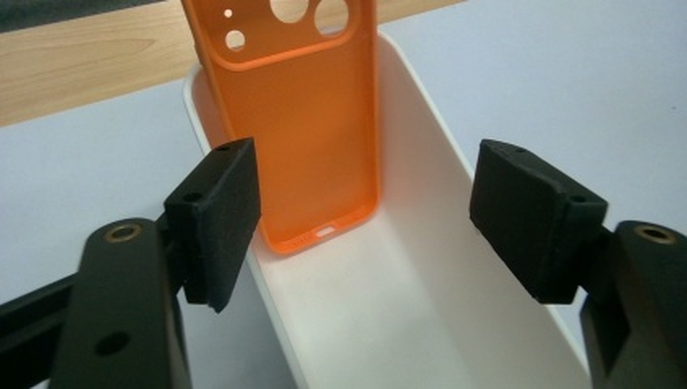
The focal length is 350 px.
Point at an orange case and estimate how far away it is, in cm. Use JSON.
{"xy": [292, 83], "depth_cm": 15.5}
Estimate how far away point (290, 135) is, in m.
0.170
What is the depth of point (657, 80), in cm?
33.2
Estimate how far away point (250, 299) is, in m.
0.198
